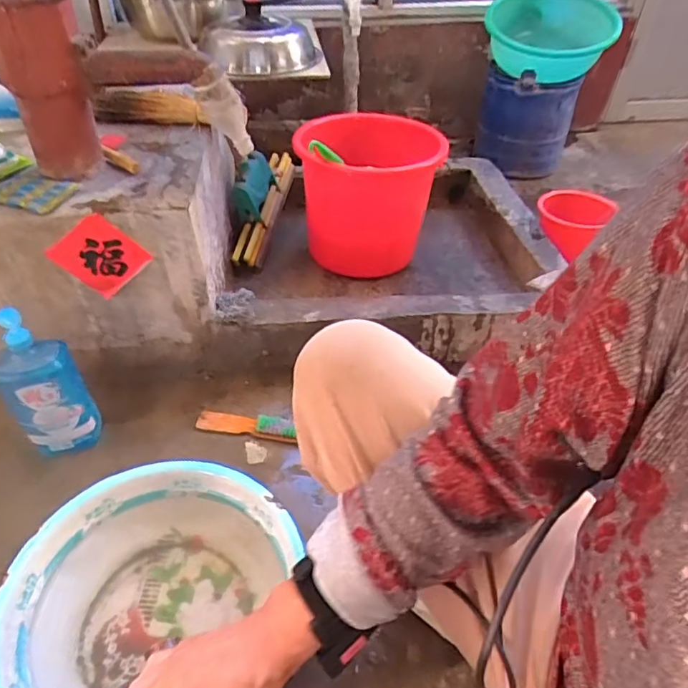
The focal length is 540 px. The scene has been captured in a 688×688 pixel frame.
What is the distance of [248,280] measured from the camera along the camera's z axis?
49.94 inches

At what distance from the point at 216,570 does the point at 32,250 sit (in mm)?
585

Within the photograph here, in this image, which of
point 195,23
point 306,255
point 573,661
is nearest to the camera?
point 573,661

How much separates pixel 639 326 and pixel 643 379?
2.6cm

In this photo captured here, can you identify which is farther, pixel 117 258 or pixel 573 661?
pixel 117 258

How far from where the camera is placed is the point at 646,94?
220.3cm

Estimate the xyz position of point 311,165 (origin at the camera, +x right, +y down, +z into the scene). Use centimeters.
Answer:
(-7.0, -38.2, 115.3)

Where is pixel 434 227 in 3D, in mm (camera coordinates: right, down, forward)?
(254, -329, 1536)

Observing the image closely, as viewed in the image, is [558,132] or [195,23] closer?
[195,23]

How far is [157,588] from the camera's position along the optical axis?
2.437ft

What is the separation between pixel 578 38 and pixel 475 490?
197.3 cm

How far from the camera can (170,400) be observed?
3.599 feet

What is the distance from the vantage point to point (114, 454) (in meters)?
0.945

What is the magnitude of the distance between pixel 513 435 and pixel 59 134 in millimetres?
878

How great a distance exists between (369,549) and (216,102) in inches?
30.05

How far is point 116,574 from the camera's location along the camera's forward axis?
75.3cm

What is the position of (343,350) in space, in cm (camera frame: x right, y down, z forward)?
(-0.1, 0.6, 49.2)

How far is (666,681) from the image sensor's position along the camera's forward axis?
8.55 inches

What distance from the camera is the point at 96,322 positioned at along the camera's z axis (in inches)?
38.76

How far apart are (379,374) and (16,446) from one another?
2.460 feet

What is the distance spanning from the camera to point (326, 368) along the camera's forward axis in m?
0.484

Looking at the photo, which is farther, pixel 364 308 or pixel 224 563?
pixel 364 308

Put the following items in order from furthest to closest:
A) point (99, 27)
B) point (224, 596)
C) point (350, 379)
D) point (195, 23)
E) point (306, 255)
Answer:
point (99, 27)
point (195, 23)
point (306, 255)
point (224, 596)
point (350, 379)
